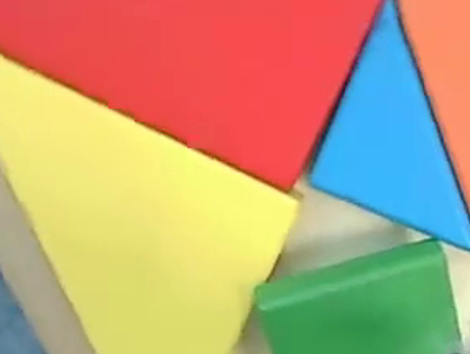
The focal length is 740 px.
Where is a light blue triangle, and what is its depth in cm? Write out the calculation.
Location: (383, 160)
Edge pixels: (313, 169), (435, 125)
Apparent size = √((435 - 313)² + (169 - 125)²) = 130 px
Physical size ≈ 2.2 cm
Distance from the camera = focal length · physical size / apparent size = 740 · 2.2 / 130 = 12.5 cm
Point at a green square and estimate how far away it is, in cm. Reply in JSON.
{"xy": [365, 325], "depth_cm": 13.4}
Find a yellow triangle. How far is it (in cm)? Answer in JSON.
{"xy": [160, 239], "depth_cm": 13.4}
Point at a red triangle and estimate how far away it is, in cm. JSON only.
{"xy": [216, 20], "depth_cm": 12.1}
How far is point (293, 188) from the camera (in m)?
0.136
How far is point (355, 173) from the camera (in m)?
0.129
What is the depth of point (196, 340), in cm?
14.1
